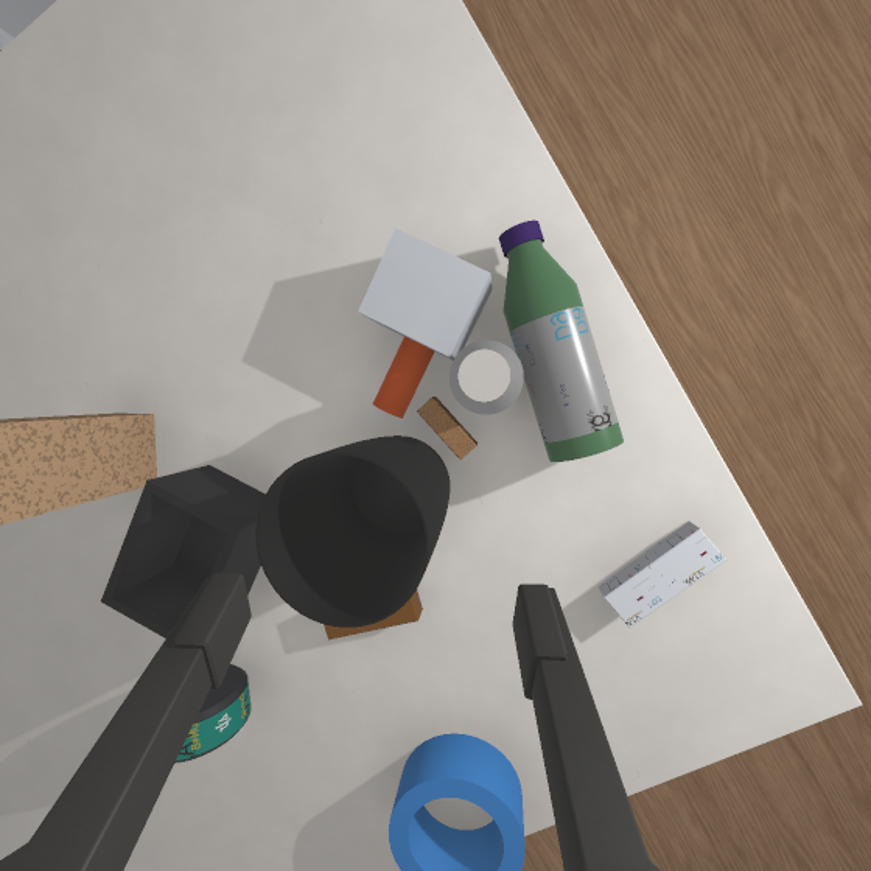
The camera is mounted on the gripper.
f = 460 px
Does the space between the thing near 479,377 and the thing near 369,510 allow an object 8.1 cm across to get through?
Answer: no
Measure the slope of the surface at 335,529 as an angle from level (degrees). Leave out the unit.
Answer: 88
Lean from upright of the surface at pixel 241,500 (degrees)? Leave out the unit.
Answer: 0
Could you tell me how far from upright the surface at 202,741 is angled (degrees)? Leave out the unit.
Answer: 48
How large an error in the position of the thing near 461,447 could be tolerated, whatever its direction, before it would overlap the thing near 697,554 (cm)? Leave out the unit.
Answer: 15.2
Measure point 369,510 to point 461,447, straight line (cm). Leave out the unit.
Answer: 10.1
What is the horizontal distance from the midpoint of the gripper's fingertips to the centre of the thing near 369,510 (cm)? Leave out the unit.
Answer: 6.5
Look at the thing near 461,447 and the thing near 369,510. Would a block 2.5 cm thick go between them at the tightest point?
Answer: no
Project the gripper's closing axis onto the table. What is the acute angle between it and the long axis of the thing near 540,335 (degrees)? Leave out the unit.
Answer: 70
